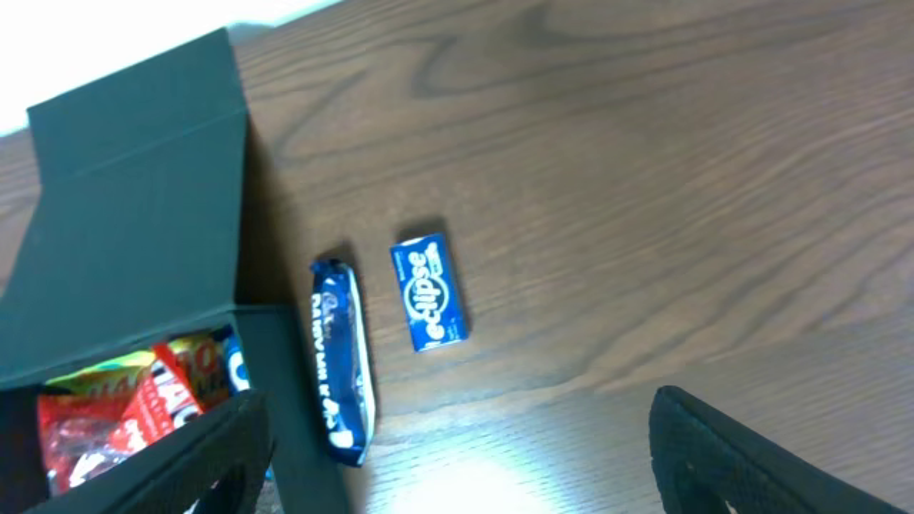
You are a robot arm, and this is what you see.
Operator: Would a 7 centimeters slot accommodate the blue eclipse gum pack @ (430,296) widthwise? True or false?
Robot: True
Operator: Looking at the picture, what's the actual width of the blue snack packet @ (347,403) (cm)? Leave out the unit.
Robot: 3.5
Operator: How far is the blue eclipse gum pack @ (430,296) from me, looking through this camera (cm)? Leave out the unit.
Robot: 32.5
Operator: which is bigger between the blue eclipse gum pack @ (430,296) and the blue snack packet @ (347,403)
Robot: blue snack packet
